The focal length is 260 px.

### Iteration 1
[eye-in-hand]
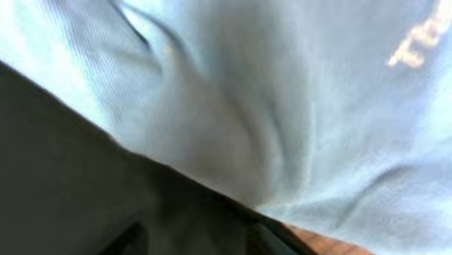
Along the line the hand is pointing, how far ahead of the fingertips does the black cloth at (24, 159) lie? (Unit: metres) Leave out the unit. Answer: 0.029

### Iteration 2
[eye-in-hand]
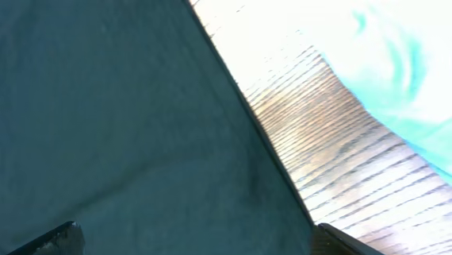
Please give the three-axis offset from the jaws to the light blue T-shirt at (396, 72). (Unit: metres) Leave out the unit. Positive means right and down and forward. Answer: +0.122, -0.045, +0.088
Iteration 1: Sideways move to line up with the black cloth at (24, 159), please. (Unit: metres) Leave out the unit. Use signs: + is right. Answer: -0.078
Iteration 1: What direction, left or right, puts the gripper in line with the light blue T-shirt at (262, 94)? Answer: right
